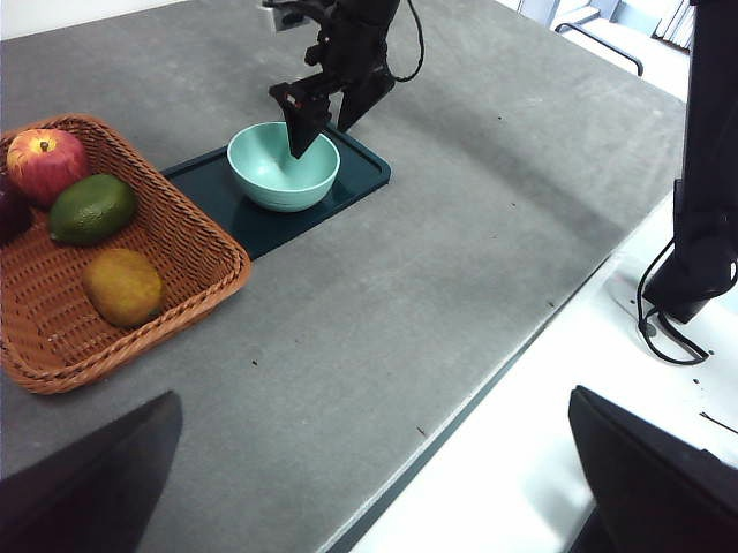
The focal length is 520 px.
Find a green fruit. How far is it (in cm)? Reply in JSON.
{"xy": [91, 207], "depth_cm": 47.7}
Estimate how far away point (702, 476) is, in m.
0.082
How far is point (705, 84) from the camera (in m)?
0.436
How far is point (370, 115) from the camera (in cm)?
75.3
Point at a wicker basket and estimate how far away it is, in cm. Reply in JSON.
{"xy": [46, 334], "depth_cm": 43.9}
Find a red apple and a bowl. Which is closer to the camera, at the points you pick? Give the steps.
Red apple: at (46, 161), depth ≈ 48.0 cm
Bowl: at (283, 173), depth ≈ 62.6 cm
Compare the depths: 48.0 < 62.6
Answer: red apple
